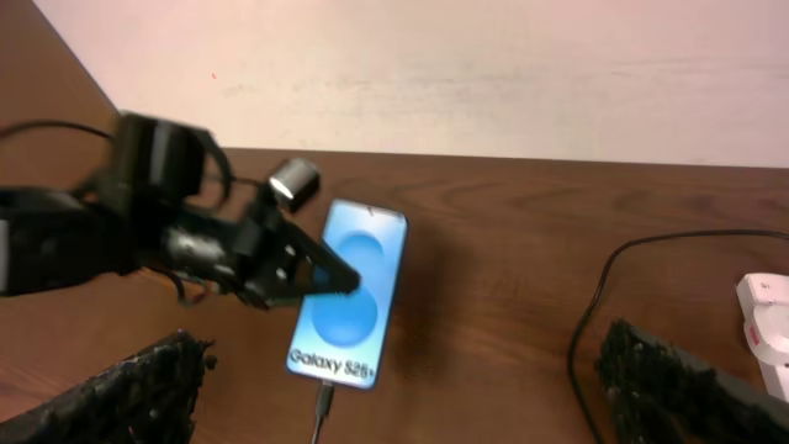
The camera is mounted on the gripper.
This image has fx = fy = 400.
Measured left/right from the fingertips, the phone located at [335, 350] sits 0.04 meters to the left.
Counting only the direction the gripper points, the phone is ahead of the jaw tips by 0.17 meters.
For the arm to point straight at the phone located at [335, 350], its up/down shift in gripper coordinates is 0.15 meters down.
